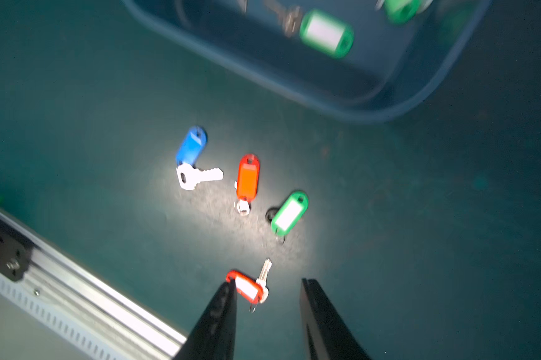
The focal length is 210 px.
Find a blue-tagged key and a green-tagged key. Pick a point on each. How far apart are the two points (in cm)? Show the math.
Blue-tagged key: pixel (194, 143), depth ≈ 22.9 cm
Green-tagged key: pixel (292, 210), depth ≈ 22.1 cm
Offset in the image plane ≈ 12.5 cm
Depth offset = 22.9 − 22.1 = 0.8 cm
Total distance = √(offset in the image plane² + depth offset²) = √(12.5² + 0.8²) = 12.5 cm
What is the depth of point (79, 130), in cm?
25.5
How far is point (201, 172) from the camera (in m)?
0.24
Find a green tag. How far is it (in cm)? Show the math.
Position in the image: (325, 33)
Opposite edges: (301, 21), (351, 45)
Size in pixels = √((351 − 301)² + (45 − 21)²) = 55 px
True size ≈ 4.9 cm
Distance from the camera = focal length × true size ÷ size in pixels = 210 × 4.9 ÷ 55 = 18.7 cm
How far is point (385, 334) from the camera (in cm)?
23.6
